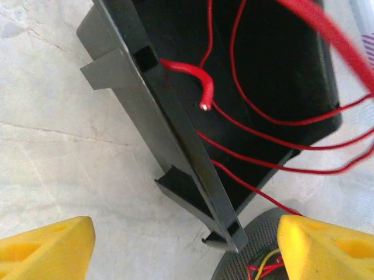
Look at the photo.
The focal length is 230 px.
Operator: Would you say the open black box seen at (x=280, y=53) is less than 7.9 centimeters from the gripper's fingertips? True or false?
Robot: false
